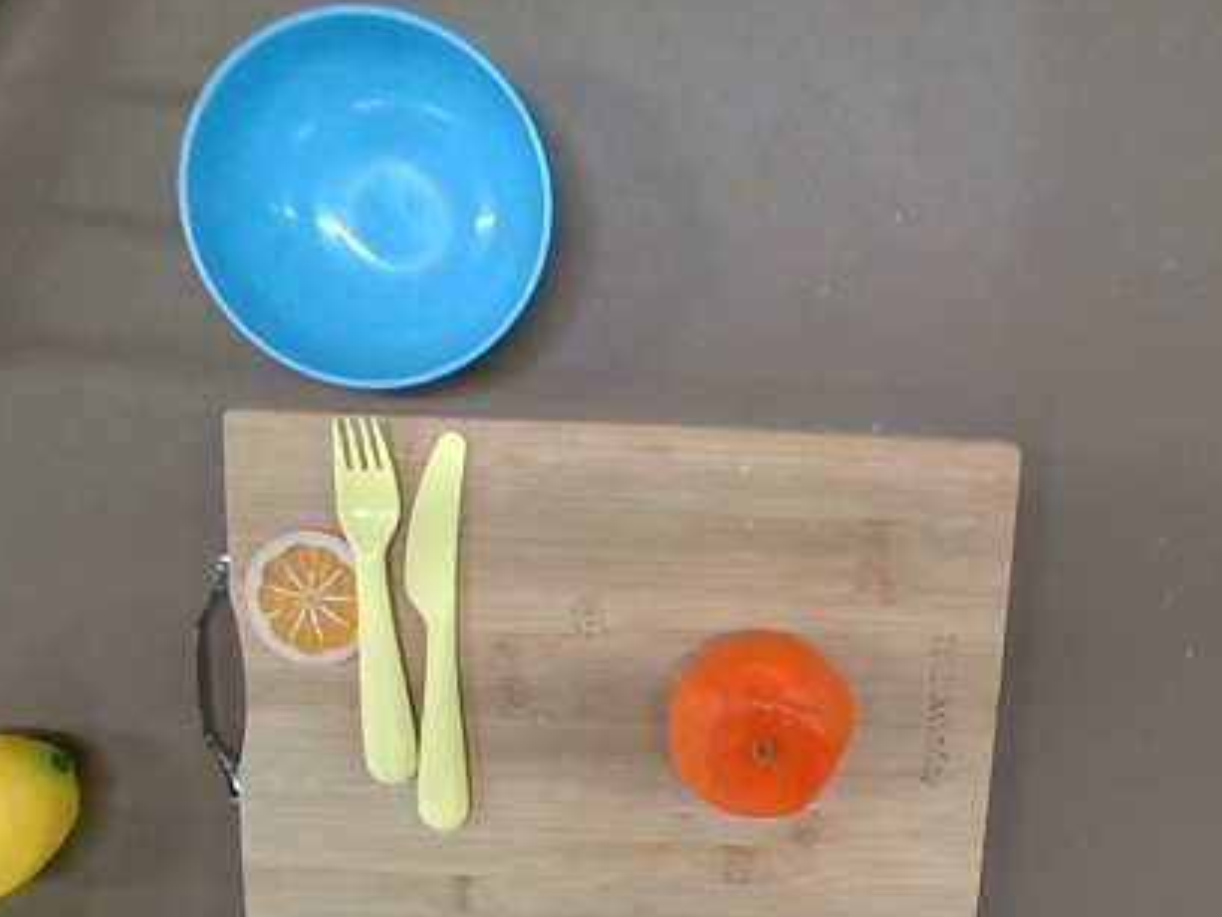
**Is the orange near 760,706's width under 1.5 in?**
no

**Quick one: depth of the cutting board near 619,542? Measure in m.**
0.485 m

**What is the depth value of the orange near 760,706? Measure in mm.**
443 mm

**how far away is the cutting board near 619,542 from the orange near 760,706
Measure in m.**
0.095 m

